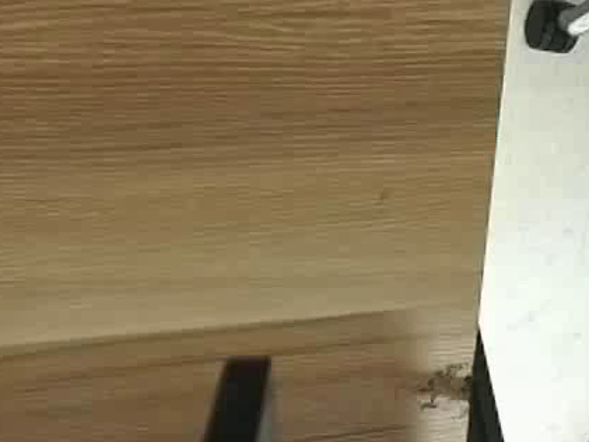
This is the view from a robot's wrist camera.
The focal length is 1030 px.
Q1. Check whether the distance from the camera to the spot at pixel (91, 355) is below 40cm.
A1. no

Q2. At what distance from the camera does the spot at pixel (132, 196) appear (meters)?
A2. It's 0.573m away.

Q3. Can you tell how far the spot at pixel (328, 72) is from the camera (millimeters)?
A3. I'd say 550mm.

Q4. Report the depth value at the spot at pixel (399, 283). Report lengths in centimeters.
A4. About 62.0cm.

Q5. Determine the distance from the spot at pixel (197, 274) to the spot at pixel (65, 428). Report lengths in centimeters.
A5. About 13.7cm apart.

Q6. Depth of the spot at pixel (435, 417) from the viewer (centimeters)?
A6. Around 67.5cm.

